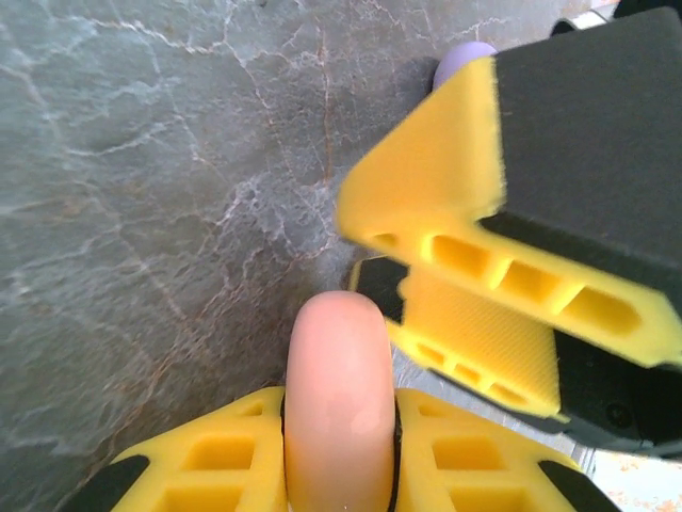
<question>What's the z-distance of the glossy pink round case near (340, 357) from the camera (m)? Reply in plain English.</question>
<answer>The glossy pink round case near (340, 357) sits 0.072 meters from the camera.</answer>
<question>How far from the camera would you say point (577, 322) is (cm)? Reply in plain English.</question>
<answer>Looking through the camera, point (577, 322) is about 7.0 centimeters away.</answer>
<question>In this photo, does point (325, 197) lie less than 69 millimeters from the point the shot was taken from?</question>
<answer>no</answer>
